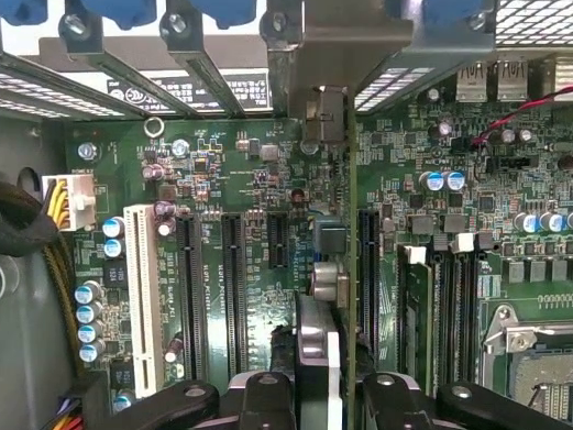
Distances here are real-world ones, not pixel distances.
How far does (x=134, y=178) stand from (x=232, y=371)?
0.100m

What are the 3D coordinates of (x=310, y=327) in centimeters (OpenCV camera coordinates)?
(0.7, 3.3, 12.6)

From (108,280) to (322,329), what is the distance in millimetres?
117

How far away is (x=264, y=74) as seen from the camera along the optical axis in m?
0.119

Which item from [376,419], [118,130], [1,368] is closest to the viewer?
[376,419]

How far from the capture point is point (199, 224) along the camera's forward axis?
19.8 centimetres

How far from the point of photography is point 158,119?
0.194 m

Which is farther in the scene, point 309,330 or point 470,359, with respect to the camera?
point 470,359

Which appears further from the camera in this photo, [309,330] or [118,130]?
[118,130]

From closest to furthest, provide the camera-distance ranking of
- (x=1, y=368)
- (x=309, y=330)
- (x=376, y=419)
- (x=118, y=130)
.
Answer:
1. (x=376, y=419)
2. (x=309, y=330)
3. (x=1, y=368)
4. (x=118, y=130)

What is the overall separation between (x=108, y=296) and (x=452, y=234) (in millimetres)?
161

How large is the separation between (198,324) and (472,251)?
13.0cm

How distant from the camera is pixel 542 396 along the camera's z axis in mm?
208

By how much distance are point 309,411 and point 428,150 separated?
132 mm

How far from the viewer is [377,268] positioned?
0.197 m

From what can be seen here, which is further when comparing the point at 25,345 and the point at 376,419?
the point at 25,345

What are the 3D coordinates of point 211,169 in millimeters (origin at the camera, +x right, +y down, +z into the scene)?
(-34, -20, 197)

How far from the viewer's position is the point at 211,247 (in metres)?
0.200

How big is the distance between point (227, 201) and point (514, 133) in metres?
0.130

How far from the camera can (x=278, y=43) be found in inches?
3.51

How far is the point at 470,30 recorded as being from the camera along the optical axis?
86 millimetres

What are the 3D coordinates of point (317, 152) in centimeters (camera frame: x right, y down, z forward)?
(1.4, -2.8, 19.7)

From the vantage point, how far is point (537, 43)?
155 mm
